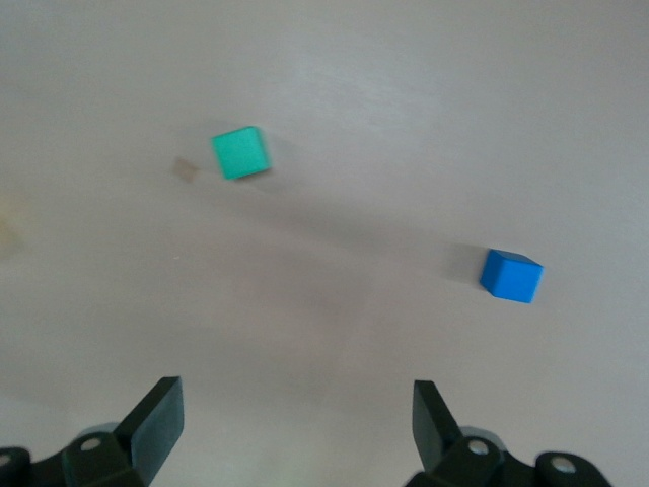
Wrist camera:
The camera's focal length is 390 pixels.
Q1. From the camera's viewpoint, should the green block at (240,152) be moved right or left to close the sideways gap to the blue block at (512,275)?
A1. Right

Q2. When handing tools across in bottom-to-top image order, which of the green block at (240,152) or the blue block at (512,275) passes over first?
A2. The blue block

Q3. To push the blue block at (512,275) off the nearer of the photo's left and right edges, which side of it do I poke, right or left?
A3. Left

